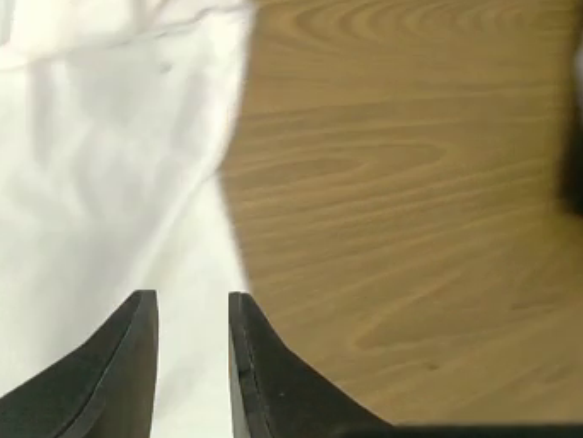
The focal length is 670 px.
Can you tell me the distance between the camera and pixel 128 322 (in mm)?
117

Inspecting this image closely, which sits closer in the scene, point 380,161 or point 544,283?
point 380,161

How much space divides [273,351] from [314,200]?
244 millimetres

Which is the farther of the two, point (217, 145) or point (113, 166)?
point (217, 145)

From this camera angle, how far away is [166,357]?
286 millimetres

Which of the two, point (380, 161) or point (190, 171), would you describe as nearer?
point (190, 171)

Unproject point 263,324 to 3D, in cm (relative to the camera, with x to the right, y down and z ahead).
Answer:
(-0.5, 1.9, 11.9)

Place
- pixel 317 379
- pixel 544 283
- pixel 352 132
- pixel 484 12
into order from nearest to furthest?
pixel 317 379, pixel 352 132, pixel 484 12, pixel 544 283

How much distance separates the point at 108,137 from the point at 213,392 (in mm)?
121

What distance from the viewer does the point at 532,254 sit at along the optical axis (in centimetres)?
46.2

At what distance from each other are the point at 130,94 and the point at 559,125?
324mm

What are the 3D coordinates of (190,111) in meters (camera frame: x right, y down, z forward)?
(-0.044, -0.046, 0.284)

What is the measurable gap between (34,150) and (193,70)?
75mm

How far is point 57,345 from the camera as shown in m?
0.261

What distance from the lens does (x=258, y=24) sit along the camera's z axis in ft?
1.062

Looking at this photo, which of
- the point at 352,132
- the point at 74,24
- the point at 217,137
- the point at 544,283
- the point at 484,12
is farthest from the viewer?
the point at 544,283

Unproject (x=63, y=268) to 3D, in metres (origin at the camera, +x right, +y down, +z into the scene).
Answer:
(-0.093, 0.020, 0.265)

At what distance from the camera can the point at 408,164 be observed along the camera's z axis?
38.9cm

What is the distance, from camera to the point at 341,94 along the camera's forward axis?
1.173ft

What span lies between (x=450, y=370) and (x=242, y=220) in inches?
6.94

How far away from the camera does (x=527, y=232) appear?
18.07 inches

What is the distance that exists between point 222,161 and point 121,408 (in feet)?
0.739

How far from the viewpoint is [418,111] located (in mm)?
394
